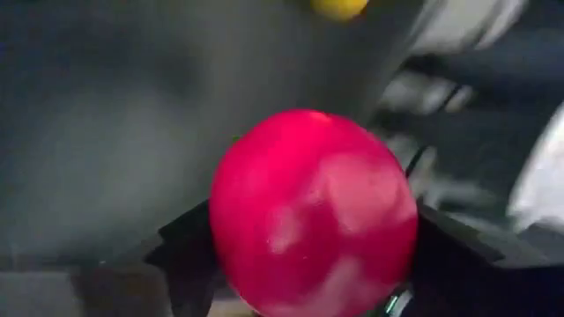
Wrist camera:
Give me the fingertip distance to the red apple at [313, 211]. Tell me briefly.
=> The distance from the fingertips to the red apple at [313, 211] is 0.05 metres.
